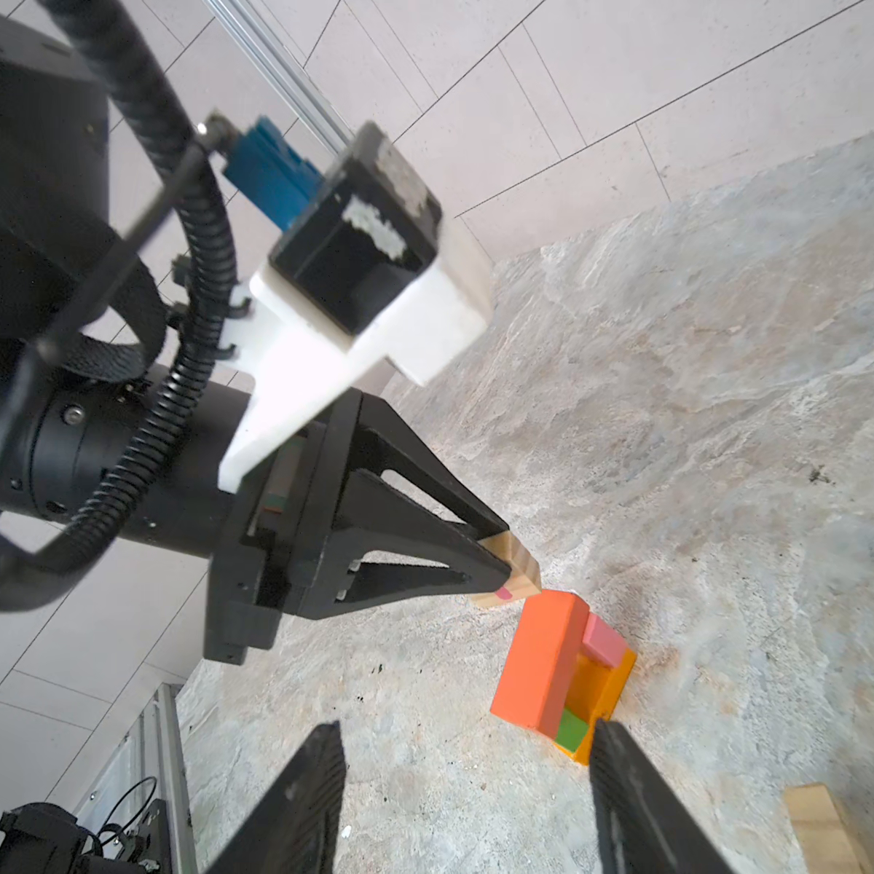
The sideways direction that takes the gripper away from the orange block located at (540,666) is left.
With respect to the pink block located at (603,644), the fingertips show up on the left side of the frame.
